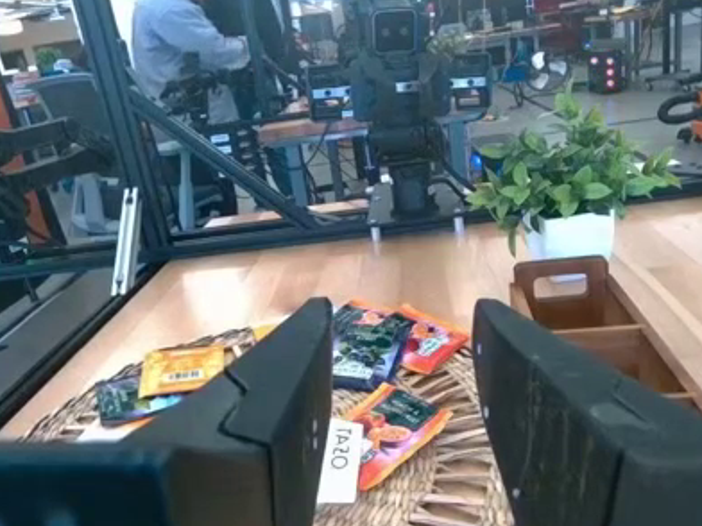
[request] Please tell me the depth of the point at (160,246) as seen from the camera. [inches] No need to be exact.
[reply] ~32 inches
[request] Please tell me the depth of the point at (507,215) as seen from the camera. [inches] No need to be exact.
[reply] ~21 inches
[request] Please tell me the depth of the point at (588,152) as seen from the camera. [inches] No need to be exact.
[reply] ~20 inches
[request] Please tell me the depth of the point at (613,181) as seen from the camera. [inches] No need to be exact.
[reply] ~19 inches
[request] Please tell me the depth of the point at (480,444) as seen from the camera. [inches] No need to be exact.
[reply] ~14 inches
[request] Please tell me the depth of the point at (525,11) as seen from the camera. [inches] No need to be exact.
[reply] ~150 inches
